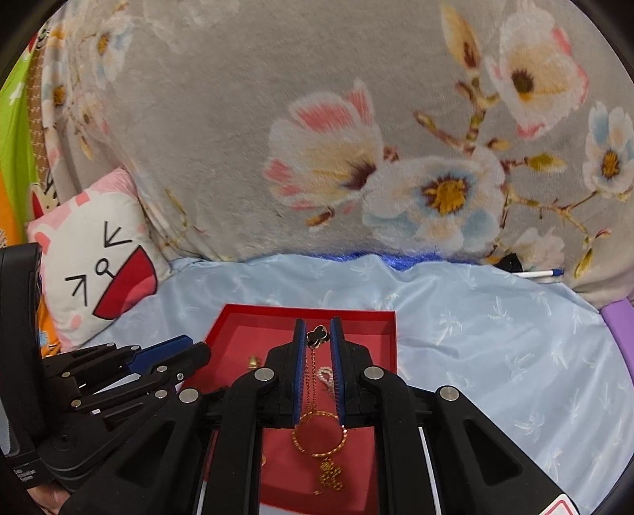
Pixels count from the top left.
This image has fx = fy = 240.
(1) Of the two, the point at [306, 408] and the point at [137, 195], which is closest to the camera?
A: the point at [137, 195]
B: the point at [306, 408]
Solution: B
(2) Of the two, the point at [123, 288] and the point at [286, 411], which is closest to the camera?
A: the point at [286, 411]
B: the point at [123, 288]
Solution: A
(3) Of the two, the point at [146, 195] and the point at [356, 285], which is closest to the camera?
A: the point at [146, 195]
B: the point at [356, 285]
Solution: B
